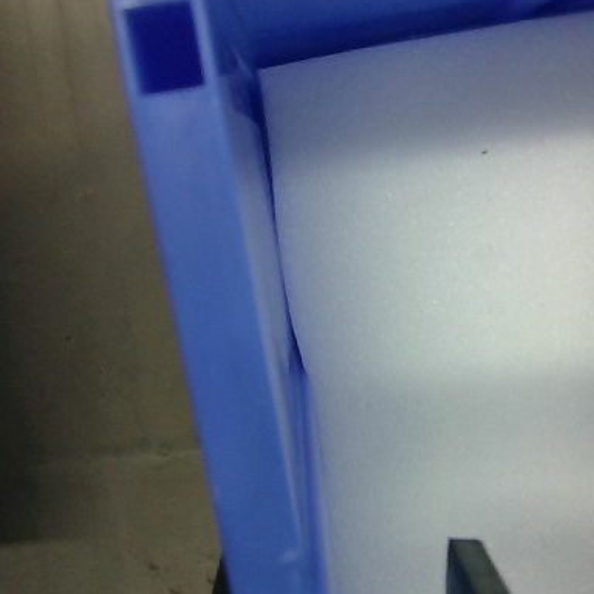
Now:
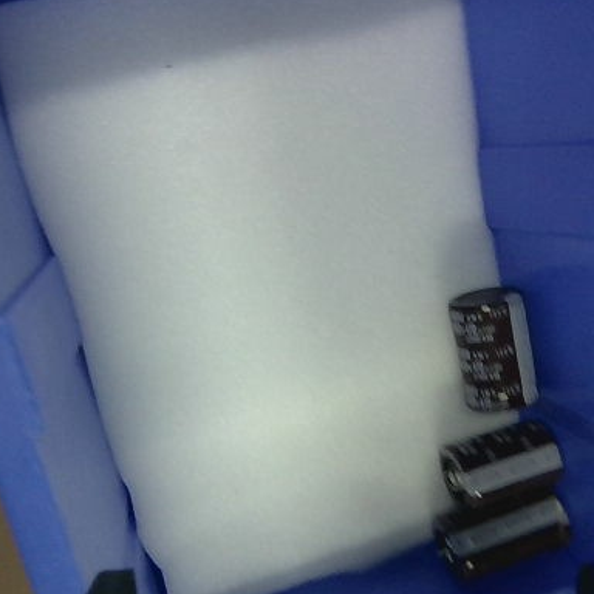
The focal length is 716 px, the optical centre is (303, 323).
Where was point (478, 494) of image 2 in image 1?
out of view
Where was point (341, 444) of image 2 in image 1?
out of view
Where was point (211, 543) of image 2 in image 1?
out of view
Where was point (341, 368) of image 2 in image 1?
out of view
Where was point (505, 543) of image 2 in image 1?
out of view
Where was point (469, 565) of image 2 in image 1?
out of view
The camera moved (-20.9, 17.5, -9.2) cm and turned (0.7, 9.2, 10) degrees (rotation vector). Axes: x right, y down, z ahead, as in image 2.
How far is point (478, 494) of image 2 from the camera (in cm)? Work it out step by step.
Same point in image 1: out of view, so can't triangulate
Depth by eye: about 28.9 cm
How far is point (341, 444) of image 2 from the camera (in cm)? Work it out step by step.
Same point in image 1: out of view, so can't triangulate
Depth by eye: about 30.9 cm
